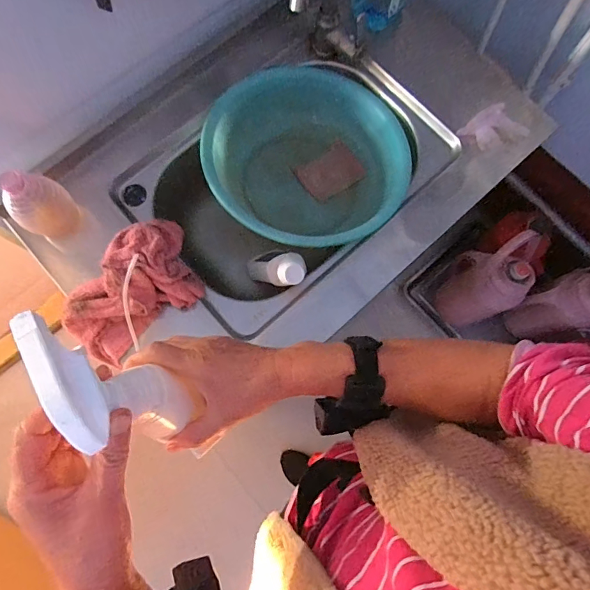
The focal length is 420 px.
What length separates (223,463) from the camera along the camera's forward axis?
1.281 metres

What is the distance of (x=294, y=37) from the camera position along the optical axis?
75.5 cm

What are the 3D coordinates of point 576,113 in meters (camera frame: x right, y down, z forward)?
(0.678, -0.435, 1.005)

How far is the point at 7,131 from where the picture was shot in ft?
2.044

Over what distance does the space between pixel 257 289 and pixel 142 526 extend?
0.799 m

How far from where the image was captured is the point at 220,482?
1.269 metres

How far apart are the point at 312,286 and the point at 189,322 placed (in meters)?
0.200

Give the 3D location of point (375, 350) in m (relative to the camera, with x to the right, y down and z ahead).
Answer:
(0.071, 0.049, 0.368)

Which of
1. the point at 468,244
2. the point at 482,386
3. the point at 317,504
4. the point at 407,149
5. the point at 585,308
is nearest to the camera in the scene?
the point at 482,386

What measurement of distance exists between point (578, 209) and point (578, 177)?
3.48 inches

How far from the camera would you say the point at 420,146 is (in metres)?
0.733

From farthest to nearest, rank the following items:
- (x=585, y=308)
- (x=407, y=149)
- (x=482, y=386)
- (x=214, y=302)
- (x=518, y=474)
(x=585, y=308) > (x=407, y=149) > (x=214, y=302) > (x=482, y=386) > (x=518, y=474)

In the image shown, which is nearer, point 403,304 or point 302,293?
point 302,293

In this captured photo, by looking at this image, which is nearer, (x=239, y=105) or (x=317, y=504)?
(x=317, y=504)

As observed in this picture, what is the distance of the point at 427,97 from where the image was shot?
0.815 metres

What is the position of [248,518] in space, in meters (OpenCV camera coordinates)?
(-0.140, 0.674, 1.263)

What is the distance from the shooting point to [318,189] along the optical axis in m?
0.799

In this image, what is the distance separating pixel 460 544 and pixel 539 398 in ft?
0.494

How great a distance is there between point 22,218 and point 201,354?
0.426 metres

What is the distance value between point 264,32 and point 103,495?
0.762m

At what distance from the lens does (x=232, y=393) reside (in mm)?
355

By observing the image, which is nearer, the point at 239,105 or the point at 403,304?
the point at 239,105

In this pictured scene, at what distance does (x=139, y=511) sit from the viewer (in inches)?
45.40
